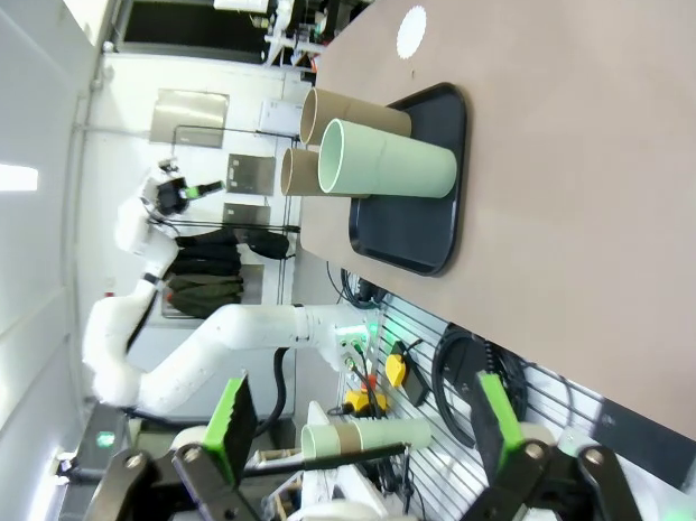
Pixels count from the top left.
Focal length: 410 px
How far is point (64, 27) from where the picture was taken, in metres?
About 2.478 m.
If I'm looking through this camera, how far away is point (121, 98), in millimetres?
I'd say 3683 mm.
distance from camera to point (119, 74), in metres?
That's 3.634 m.
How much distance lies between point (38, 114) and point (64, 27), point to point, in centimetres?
The distance is about 84.3 cm.
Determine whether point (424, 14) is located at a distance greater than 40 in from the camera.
no
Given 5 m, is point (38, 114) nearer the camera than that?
yes
